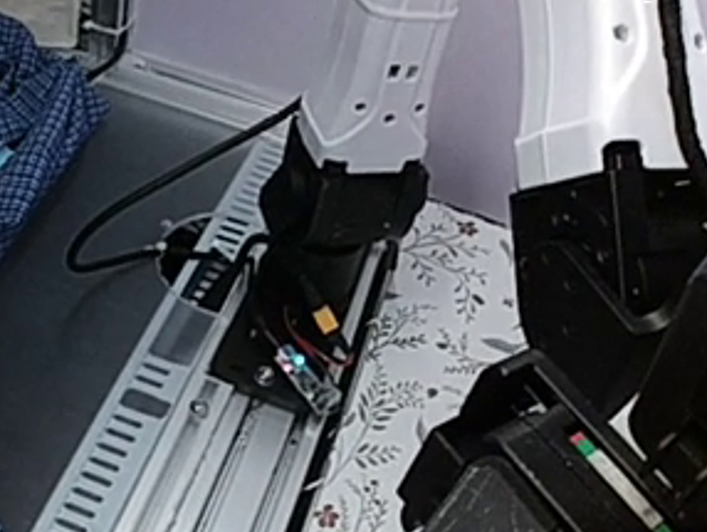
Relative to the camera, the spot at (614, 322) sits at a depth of 23.1 centimeters.
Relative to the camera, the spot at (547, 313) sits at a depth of 25.6 centimeters.
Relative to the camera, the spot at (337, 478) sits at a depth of 49.5 centimeters.
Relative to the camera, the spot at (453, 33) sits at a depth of 66.5 centimeters.
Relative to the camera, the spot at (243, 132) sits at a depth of 68.8 centimeters.
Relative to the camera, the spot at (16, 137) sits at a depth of 58.2 centimeters.
